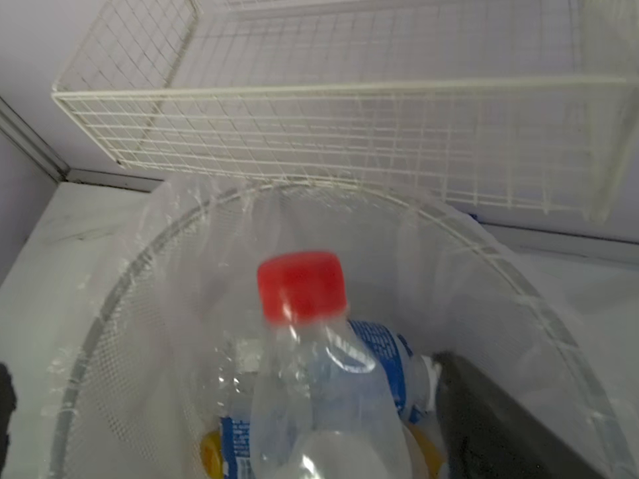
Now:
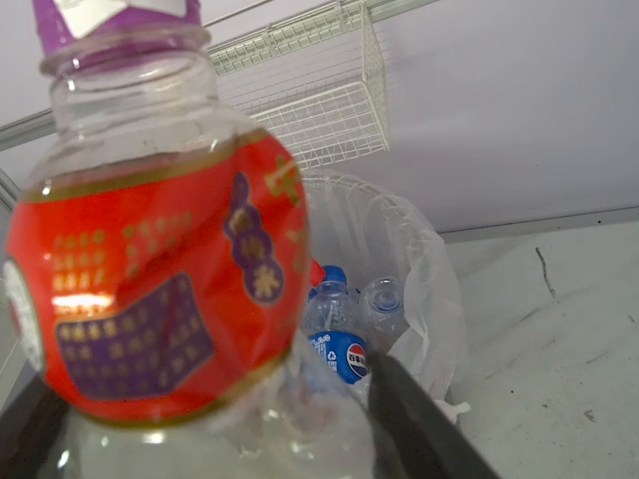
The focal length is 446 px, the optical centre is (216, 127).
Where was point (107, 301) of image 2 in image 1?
moved
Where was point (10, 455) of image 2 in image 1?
on the gripper
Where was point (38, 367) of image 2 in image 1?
moved
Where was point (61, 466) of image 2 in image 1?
moved
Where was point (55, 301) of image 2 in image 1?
moved
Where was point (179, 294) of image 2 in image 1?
moved
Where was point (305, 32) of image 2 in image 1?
out of view
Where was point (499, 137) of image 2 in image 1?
out of view
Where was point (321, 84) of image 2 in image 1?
out of view
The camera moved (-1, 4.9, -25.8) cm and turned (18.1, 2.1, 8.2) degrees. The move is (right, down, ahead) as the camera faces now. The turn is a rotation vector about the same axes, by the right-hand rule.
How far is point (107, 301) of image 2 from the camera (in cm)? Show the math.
Same point in image 1: it moved, so can't triangulate
Depth by eye ≈ 5.9 cm
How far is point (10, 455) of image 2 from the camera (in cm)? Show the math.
Same point in image 1: it moves with the camera, so can't triangulate
Depth by eye ≈ 6.9 cm
